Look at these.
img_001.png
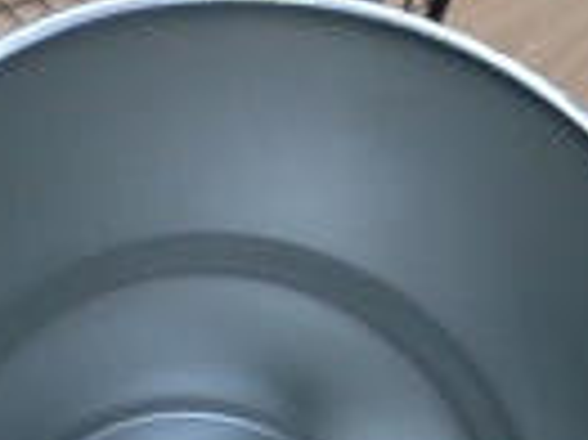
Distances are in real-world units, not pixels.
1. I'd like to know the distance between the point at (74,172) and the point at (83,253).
1.0 centimetres or so.
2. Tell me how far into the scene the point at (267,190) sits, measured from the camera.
About 10.5 centimetres from the camera.
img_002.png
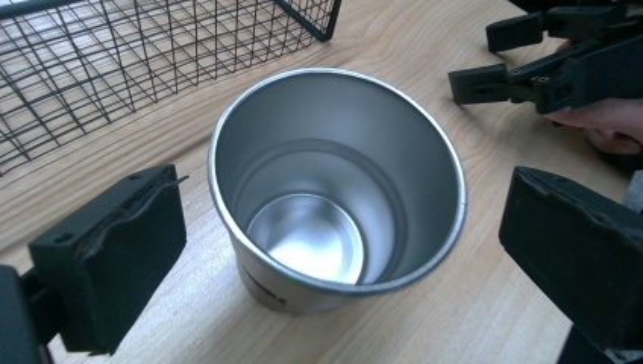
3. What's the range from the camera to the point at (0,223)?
It's roughly 15.0 centimetres from the lens.
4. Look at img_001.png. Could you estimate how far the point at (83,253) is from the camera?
Depth: 10.2 centimetres.
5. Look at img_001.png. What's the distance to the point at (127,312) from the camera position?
The point at (127,312) sits about 11.0 centimetres away.
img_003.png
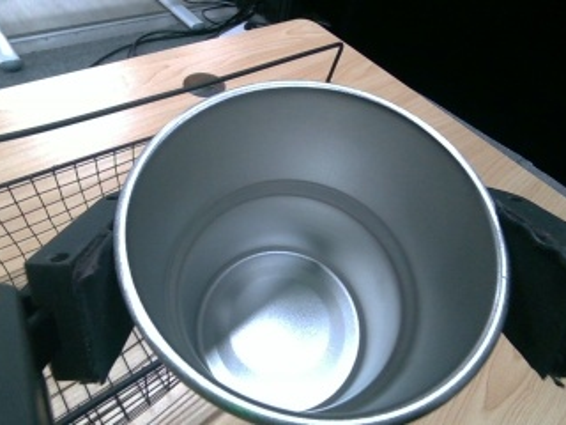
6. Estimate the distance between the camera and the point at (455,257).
8.9 centimetres.
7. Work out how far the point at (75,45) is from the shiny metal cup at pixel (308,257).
Around 177.7 centimetres.
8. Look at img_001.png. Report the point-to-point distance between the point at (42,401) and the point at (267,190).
Close to 3.5 centimetres.
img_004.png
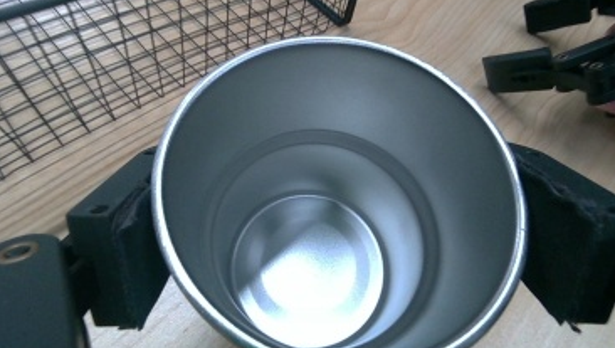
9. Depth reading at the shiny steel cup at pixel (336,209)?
About 12.5 centimetres.
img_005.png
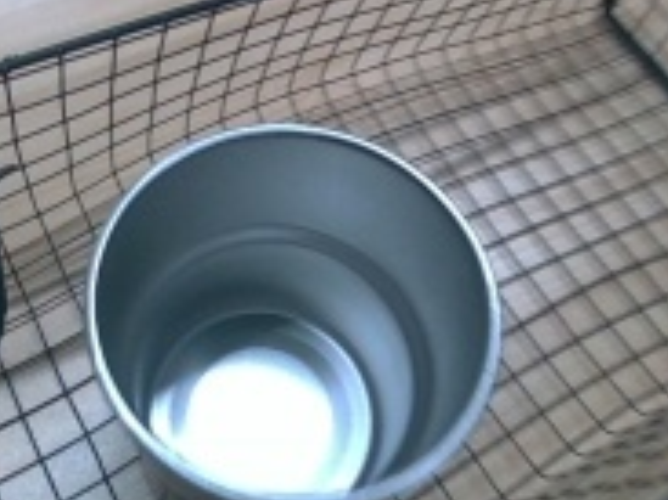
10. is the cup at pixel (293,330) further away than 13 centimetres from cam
Yes
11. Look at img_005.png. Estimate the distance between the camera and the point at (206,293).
The depth is 21.0 centimetres.
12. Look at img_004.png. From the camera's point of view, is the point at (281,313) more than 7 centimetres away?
Yes
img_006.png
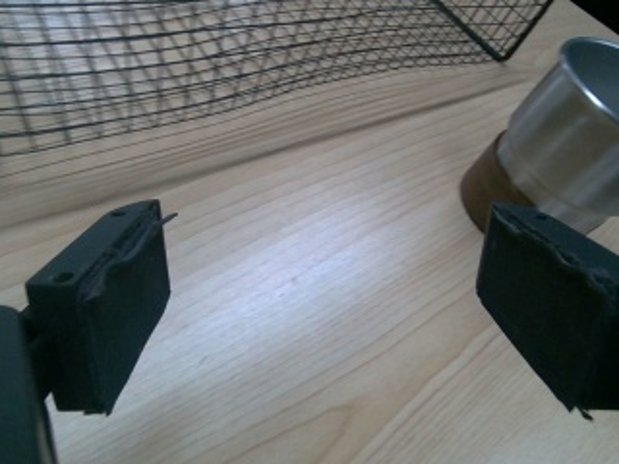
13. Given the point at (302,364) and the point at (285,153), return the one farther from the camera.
The point at (285,153) is the farther one.
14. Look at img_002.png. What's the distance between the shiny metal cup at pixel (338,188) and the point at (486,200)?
The distance is about 10.5 centimetres.
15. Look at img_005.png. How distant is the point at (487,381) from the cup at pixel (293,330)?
I'd say 8.8 centimetres.
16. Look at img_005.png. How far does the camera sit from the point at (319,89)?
I'd say 28.2 centimetres.
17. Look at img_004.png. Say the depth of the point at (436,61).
Somewhere near 25.2 centimetres.
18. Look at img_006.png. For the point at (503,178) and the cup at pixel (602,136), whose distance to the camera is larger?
The more distant is the point at (503,178).
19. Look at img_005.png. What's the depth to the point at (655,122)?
Its depth is about 30.7 centimetres.
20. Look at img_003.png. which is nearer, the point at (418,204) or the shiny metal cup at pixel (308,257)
It looks like the point at (418,204) is nearer.
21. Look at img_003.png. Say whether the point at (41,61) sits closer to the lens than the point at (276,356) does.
No
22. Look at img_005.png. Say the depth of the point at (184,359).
It's 21.6 centimetres away.
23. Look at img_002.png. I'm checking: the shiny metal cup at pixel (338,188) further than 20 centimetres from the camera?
No
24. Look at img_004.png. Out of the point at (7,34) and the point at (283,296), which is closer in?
Closer: the point at (283,296)
